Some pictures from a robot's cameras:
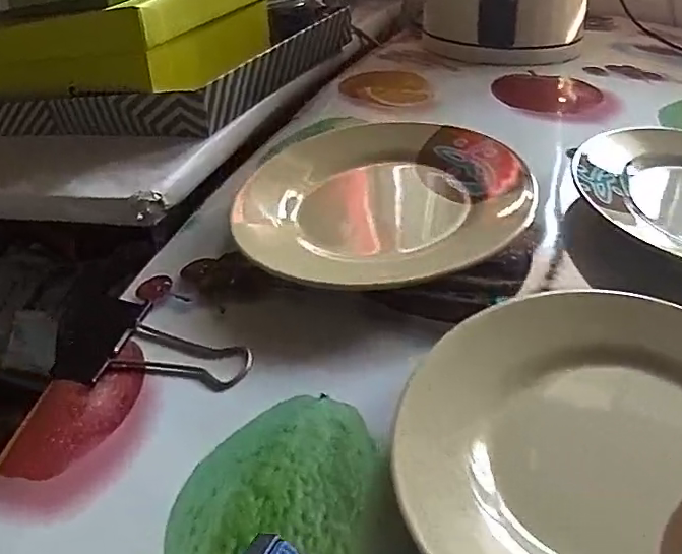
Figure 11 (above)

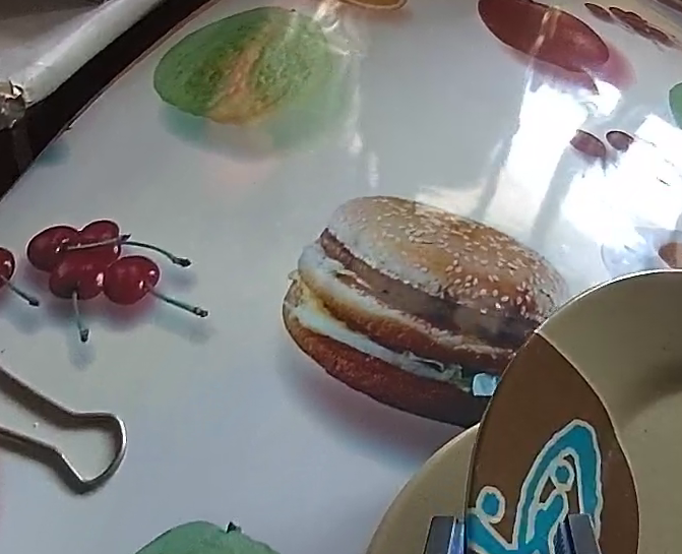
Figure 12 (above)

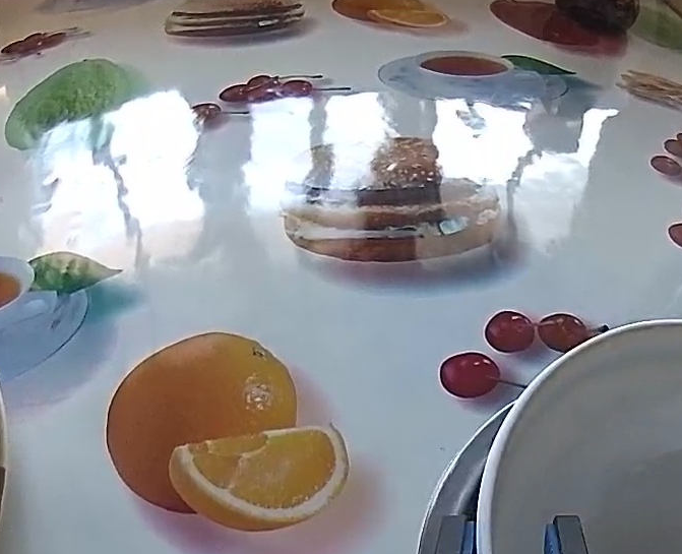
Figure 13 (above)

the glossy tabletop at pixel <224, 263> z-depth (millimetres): 243
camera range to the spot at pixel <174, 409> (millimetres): 199
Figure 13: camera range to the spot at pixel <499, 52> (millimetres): 376
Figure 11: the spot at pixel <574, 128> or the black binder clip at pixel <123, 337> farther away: spot at pixel <574, 128>
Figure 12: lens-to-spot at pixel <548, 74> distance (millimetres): 304
